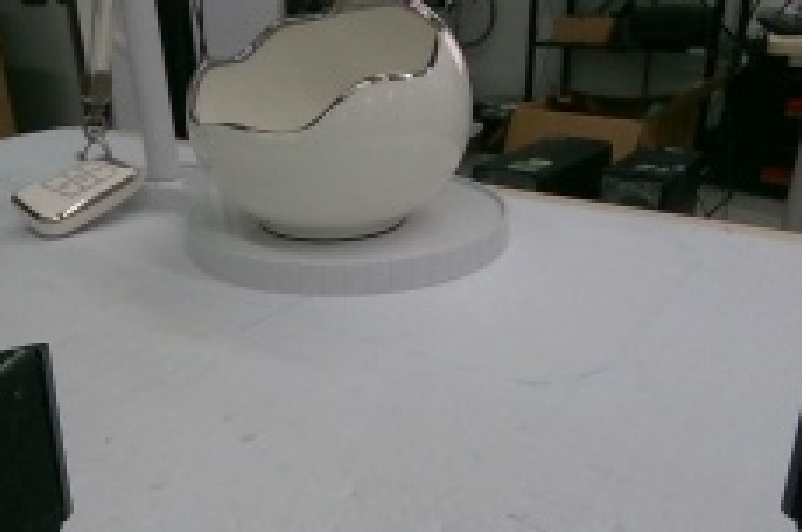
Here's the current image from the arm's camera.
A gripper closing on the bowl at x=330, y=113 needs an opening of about 0.120 m.
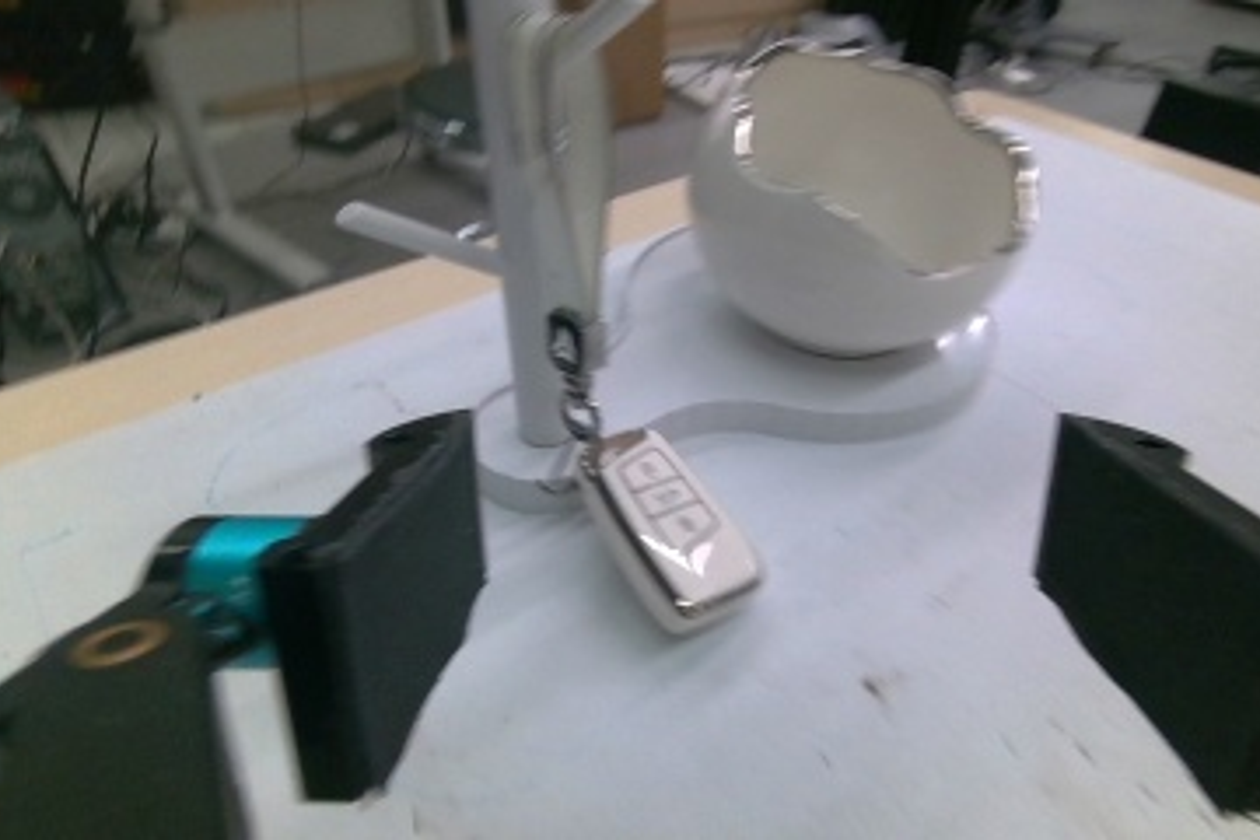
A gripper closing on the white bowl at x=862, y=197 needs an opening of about 0.120 m.
